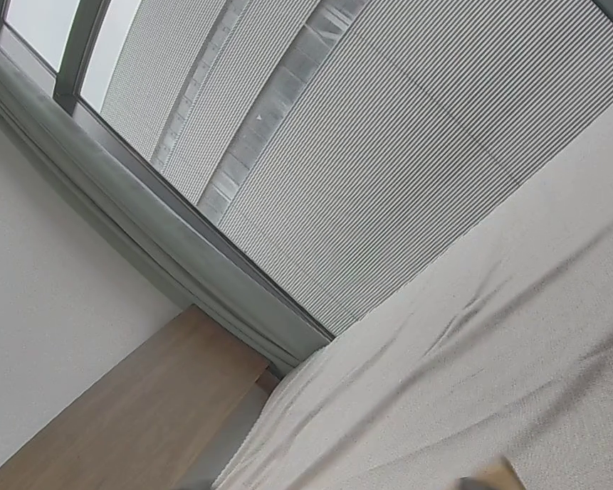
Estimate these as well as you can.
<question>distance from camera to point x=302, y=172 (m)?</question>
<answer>1.202 meters.</answer>
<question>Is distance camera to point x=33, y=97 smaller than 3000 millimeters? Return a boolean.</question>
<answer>True</answer>
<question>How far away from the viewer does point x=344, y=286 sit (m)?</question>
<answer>1.268 meters.</answer>
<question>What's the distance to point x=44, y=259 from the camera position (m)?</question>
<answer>1.260 meters.</answer>
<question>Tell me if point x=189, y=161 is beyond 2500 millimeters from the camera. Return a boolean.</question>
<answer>False</answer>
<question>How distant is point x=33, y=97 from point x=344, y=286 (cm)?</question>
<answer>152.5 centimeters.</answer>
